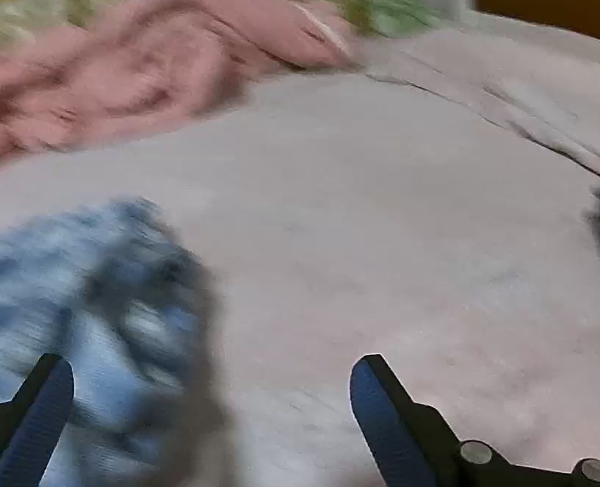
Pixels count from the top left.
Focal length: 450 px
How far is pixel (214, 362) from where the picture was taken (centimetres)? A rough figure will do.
Approximately 26 centimetres.
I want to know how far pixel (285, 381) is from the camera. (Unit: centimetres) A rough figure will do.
Approximately 24 centimetres.
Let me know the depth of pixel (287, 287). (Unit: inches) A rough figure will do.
Approximately 13 inches.
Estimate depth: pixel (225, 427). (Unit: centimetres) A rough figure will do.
Approximately 22 centimetres.
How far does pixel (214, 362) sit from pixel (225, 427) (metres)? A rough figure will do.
Approximately 0.05 metres.
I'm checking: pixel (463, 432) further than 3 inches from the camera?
Yes.
